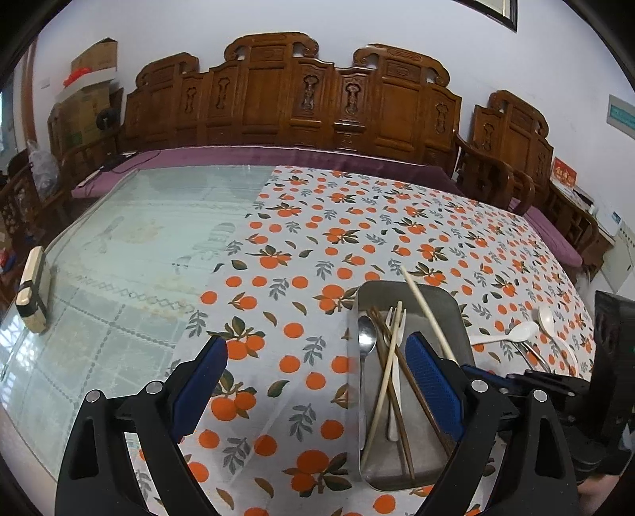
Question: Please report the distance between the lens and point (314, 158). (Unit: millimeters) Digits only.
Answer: 1011

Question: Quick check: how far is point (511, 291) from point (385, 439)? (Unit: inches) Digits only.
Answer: 14.1

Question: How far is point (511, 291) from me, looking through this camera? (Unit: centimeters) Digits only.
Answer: 34.6

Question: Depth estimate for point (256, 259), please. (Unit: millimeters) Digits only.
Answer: 346

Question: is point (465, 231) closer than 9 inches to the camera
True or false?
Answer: false

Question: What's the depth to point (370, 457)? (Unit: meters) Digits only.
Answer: 0.170

